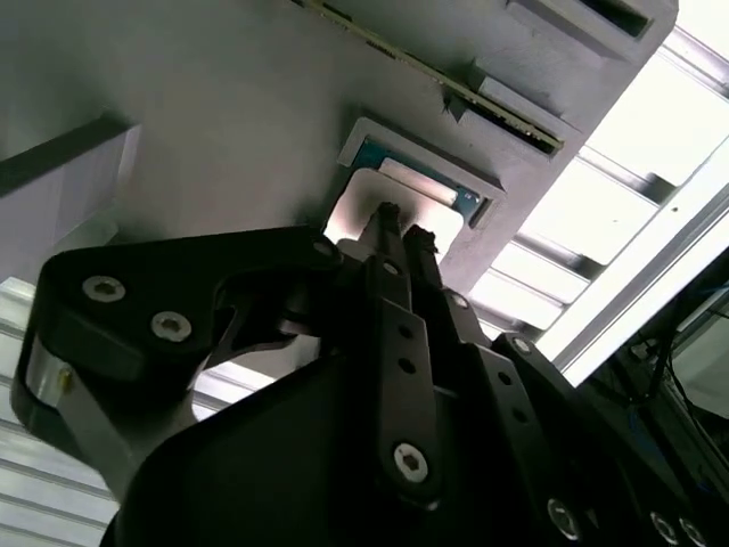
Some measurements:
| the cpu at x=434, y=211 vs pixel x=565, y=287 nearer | the cpu at x=434, y=211 |
